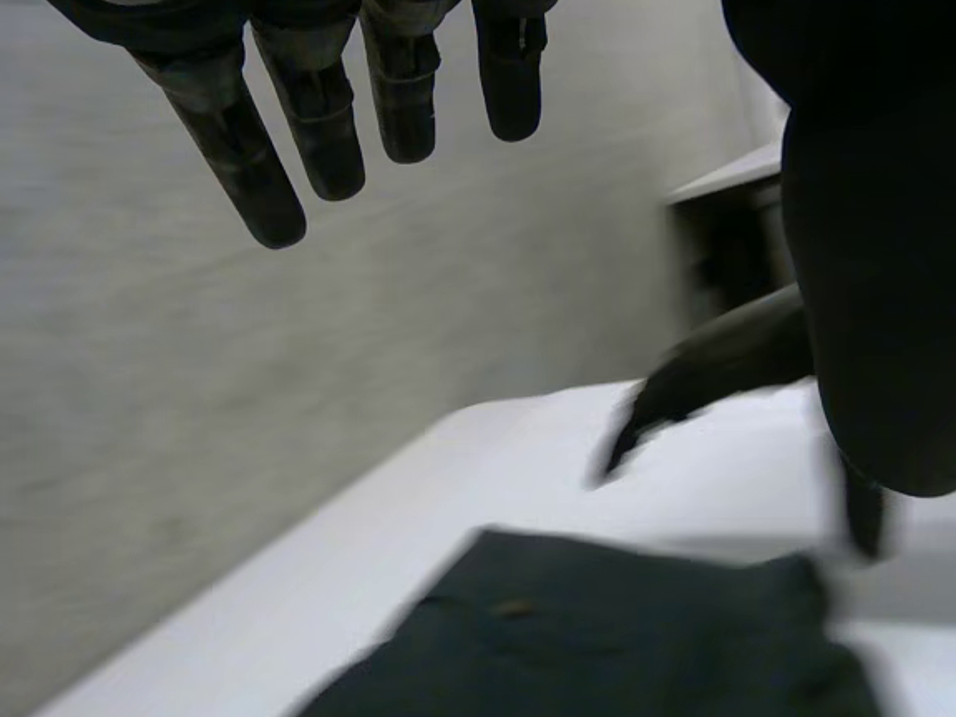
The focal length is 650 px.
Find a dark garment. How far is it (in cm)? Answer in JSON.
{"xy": [558, 658], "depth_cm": 36.9}
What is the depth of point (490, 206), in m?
1.10
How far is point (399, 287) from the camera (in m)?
0.92
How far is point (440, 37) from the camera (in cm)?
103.8
